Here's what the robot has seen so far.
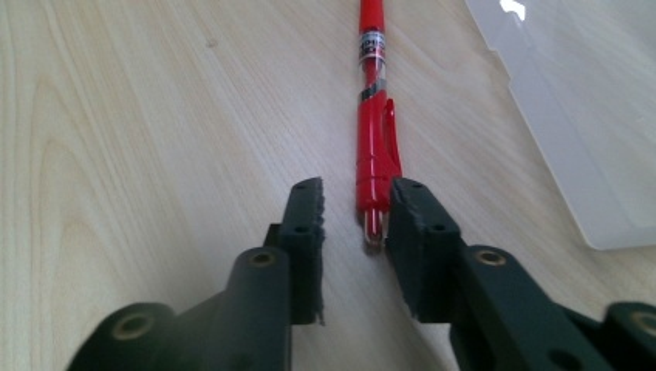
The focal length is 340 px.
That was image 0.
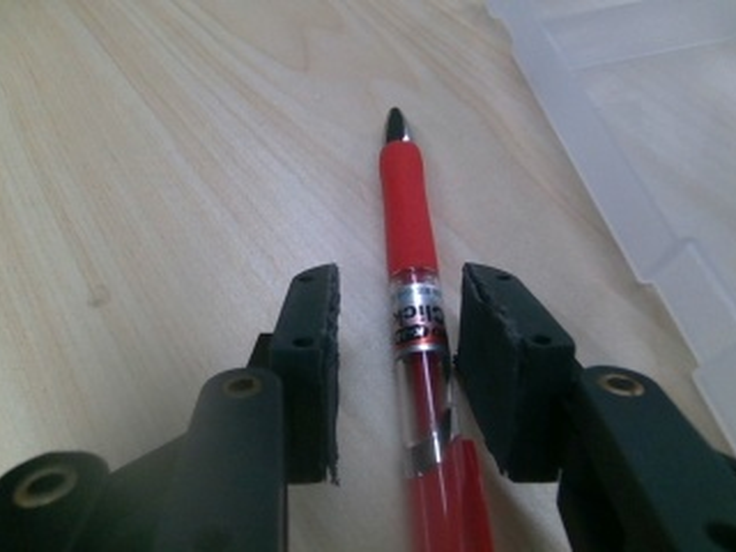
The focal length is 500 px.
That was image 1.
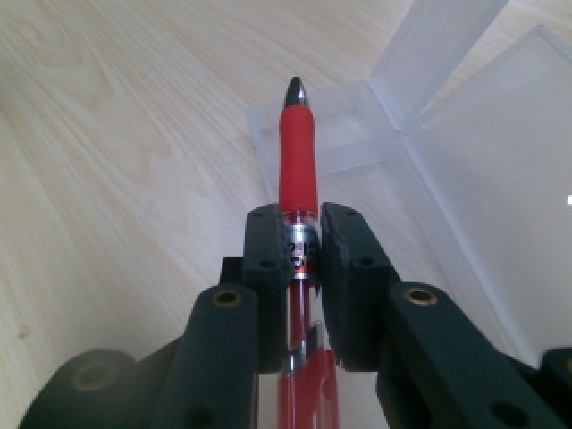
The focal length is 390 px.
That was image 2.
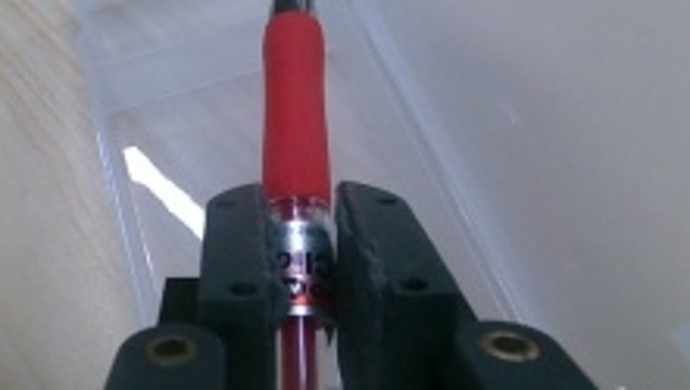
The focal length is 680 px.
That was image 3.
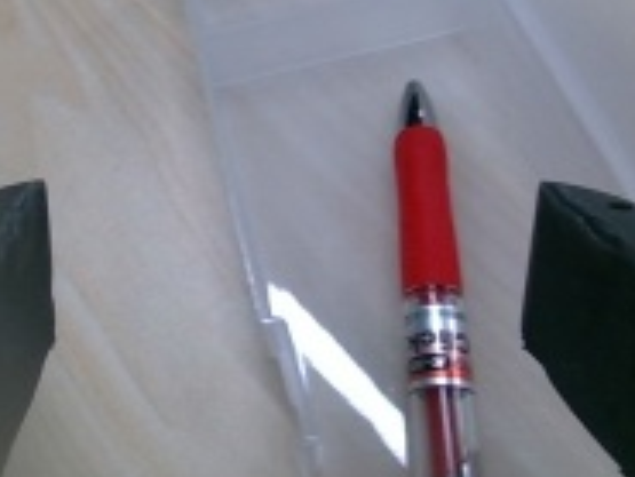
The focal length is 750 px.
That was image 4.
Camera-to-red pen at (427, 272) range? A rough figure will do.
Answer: approximately 15 cm
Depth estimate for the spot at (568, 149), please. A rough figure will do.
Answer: approximately 18 cm
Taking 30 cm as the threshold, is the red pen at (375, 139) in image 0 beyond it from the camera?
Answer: no
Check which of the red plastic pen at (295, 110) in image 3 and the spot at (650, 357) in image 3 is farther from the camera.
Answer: the spot at (650, 357) in image 3
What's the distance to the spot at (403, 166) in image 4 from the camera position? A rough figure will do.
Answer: approximately 16 cm
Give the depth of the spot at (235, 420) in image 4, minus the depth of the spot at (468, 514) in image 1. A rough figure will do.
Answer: 6 cm
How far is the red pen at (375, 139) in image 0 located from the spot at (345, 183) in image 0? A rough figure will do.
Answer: approximately 2 cm
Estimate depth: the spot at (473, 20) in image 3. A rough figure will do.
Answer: approximately 19 cm
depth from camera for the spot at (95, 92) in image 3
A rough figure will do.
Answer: approximately 19 cm
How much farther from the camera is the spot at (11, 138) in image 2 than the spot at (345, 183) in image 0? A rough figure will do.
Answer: 12 cm
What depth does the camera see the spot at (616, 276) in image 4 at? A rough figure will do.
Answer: approximately 9 cm
